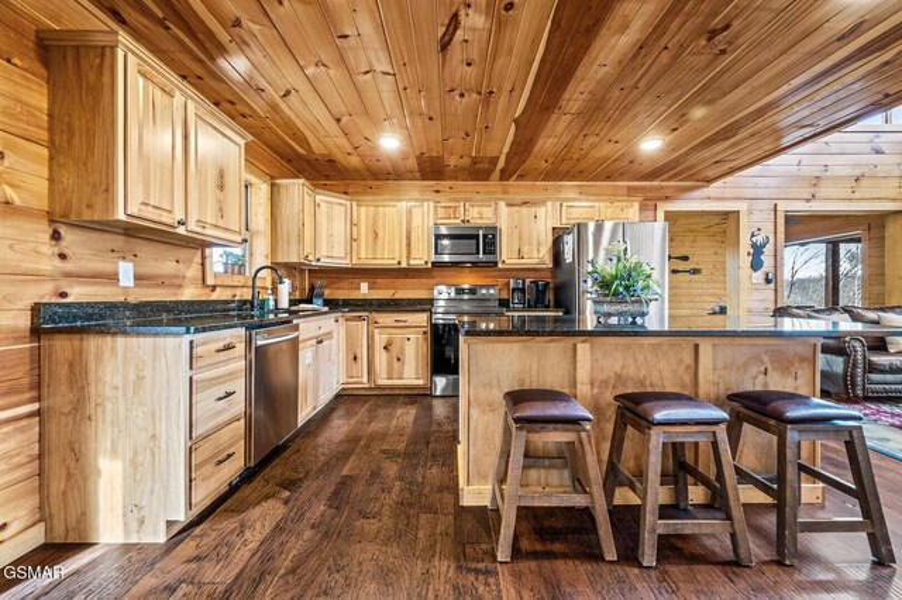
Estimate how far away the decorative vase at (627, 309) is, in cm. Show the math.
Opposite edges: (589, 300), (657, 301)
Real span ≈ 35.5 cm
Span in the image = √((657 - 589)² + (301 - 300)²) = 68 px
Focal length ≈ 410 px
Depth = focal length · real span / span in the image = 410 · 35.5 / 68 = 214.0 cm
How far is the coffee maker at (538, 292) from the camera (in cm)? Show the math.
Opposite edges: (538, 279), (538, 308)
Real span ≈ 33.8 cm
Span in the image = 308 - 279 = 29 px
Depth = focal length · real span / span in the image = 410 · 33.8 / 29 = 477.9 cm
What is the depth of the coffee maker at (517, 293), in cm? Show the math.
Opposite edges: (518, 278), (517, 308)
Real span ≈ 35.3 cm
Span in the image = √((518 - 517)² + (308 - 278)²) = 30 px
Depth = focal length · real span / span in the image = 410 · 35.3 / 30 = 482.4 cm
